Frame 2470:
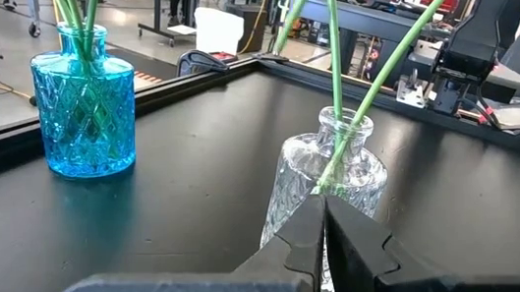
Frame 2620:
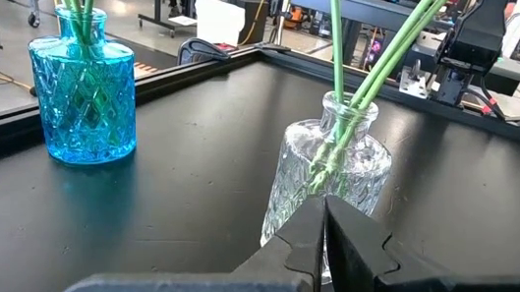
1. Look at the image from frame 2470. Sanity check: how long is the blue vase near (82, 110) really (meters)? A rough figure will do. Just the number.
0.11
